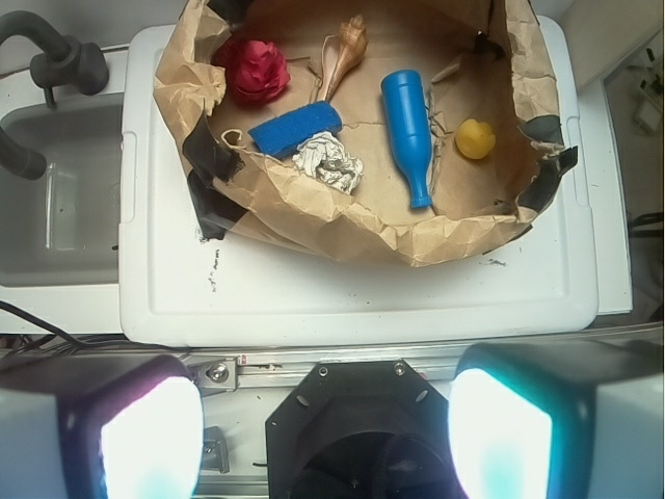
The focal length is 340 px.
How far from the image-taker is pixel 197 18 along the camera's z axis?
0.646 ft

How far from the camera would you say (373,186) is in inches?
11.00

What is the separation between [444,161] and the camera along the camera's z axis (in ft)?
0.912

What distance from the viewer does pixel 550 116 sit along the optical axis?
0.189 meters

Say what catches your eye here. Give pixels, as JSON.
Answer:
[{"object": "sink", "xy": [58, 198]}]

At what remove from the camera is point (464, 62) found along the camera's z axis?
0.914 feet

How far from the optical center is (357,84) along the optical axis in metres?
0.286

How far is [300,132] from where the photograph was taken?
261 mm
